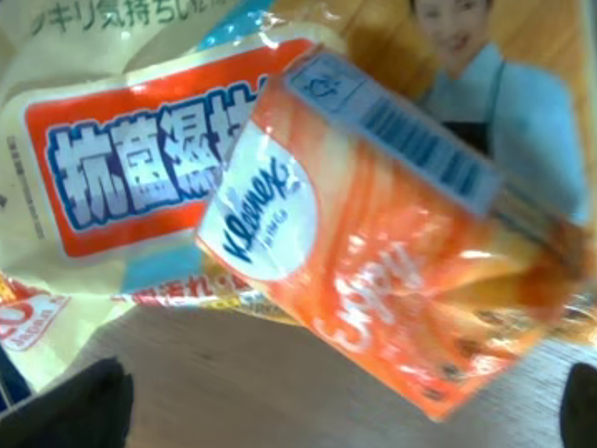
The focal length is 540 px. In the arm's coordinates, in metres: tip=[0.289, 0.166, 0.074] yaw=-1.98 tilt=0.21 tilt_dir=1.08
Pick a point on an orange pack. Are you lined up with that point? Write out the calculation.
Orange pack: pixel (368, 220)
Spot straight below the gripper: (364, 314)
Error right in the picture ~ 0.001 m
Error up in the picture ~ 0.022 m
Picture right, in the arm's axes = (cos(yaw), sin(yaw)) = (cos(-1.98), sin(-1.98)) = (-0.398, -0.917)
Picture up, in the arm's axes = (-sin(yaw), cos(yaw)) = (0.917, -0.398)
Move = error right * picture right + error up * picture up = 0.001 * (-0.398, -0.917) + 0.022 * (0.917, -0.398) = (0.020, -0.010) m
Target = tip + move = (0.289, 0.166) + (0.020, -0.010) = (0.309, 0.156) m
Distance to move = sqrt(0.020**2 + (-0.010)**2) = 0.022 m
Lined up (within 0.02 m)? 0.022 >= 0.02, so no
